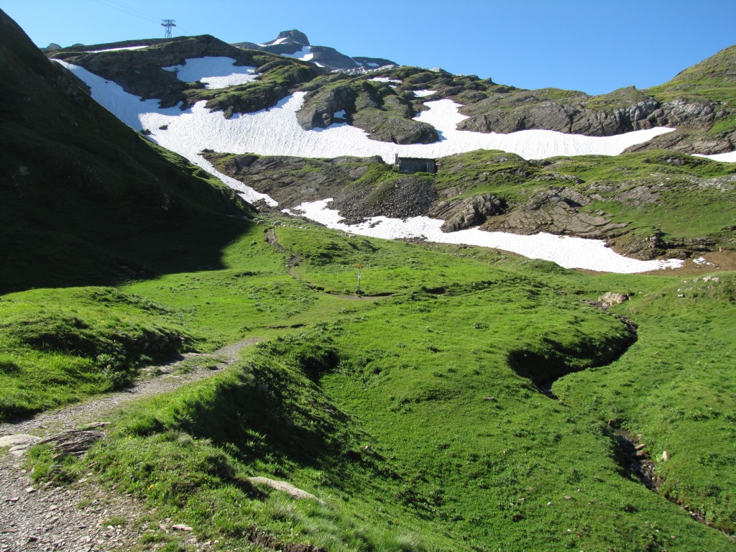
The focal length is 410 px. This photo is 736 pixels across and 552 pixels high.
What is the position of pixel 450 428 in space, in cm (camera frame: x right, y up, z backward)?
(422, -780, -2117)

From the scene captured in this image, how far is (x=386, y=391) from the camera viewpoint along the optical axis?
24578 mm

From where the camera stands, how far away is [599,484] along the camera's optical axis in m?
17.8

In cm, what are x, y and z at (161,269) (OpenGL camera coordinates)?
(-2597, 86, -5184)

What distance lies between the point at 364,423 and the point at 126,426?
40.0 feet

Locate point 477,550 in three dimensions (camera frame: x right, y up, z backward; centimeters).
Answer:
(370, -927, -1391)

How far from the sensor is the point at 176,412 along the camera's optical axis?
13.0 metres

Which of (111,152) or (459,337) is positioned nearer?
(459,337)

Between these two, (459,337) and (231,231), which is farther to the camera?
(231,231)

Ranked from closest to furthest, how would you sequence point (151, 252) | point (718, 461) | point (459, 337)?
1. point (718, 461)
2. point (459, 337)
3. point (151, 252)

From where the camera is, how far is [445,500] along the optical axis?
16.5 meters

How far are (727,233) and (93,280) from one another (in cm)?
8986

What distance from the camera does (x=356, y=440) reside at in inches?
743

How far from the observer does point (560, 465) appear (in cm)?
1884

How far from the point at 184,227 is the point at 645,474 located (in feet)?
213

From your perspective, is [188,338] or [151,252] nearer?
[188,338]

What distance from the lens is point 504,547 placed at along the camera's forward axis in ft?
47.9

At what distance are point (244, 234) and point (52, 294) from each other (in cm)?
4005

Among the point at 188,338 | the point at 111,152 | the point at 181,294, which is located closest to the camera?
the point at 188,338

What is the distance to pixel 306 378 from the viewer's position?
23.9 m

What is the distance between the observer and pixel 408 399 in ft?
77.1

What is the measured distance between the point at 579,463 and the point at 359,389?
39.2ft

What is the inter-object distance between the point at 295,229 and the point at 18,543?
215ft
